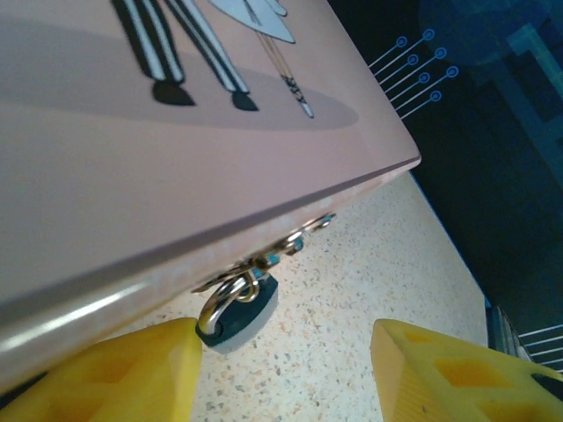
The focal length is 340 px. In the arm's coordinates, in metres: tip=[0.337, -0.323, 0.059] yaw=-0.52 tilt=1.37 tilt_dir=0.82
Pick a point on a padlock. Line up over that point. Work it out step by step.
Padlock: pixel (236, 306)
Going straight down, the gripper lands at: (186, 377)
Offset right in the image ≈ -0.015 m, after correcting for the viewing angle (in raw pixels, the point is right of the landing spot)
Offset up in the image ≈ 0.005 m
Image right, in the arm's axes = (cos(yaw), sin(yaw)) = (cos(-0.52), sin(-0.52)) = (0.868, -0.497)
Image up, in the arm's axes = (-sin(yaw), cos(yaw)) = (0.497, 0.868)
Move = offset right × image right + offset up × image up = -0.015 × (0.868, -0.497) + 0.005 × (0.497, 0.868) = (-0.011, 0.012) m
New position = tip + move = (0.337, -0.323) + (-0.011, 0.012) = (0.326, -0.311) m
Distance to move = √((-0.011)² + 0.012²) = 0.016 m
Lined up before moving (within 0.02 m)? 0.016 < 0.02, so yes
